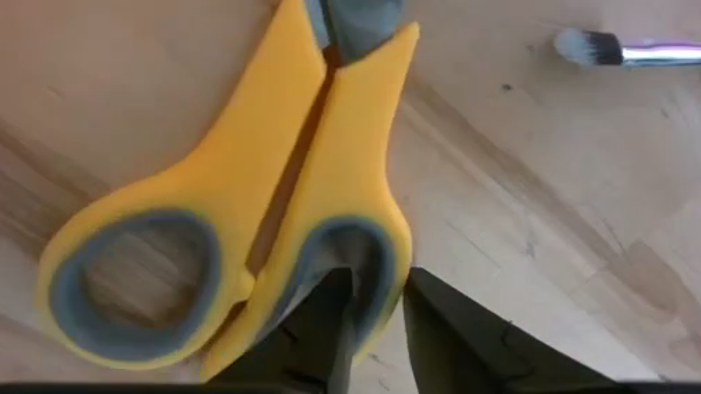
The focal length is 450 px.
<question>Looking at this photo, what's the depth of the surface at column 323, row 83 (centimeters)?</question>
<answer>About 8.5 cm.</answer>
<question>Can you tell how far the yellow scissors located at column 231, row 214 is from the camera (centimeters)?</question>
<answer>About 9.1 cm.</answer>
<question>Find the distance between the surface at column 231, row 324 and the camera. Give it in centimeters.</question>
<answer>About 10.4 cm.</answer>
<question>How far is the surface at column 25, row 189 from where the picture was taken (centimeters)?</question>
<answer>About 8.8 cm.</answer>
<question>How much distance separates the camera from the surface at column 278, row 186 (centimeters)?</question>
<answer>About 9.2 cm.</answer>
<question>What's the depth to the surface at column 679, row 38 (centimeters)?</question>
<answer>About 9.1 cm.</answer>
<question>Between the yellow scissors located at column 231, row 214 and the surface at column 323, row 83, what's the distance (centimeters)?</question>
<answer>About 3.2 cm.</answer>
